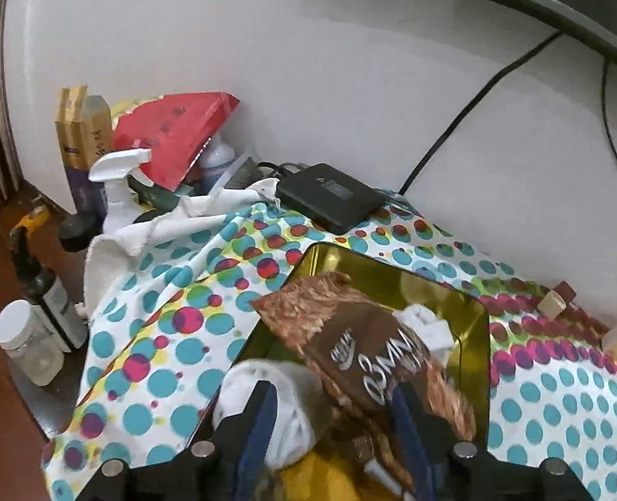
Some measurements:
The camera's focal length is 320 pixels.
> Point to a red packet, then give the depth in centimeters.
[174, 128], 40.5cm
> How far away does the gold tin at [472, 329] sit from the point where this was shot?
roughly 22.8cm
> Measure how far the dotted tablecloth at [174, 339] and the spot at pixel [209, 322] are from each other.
roughly 3.2cm
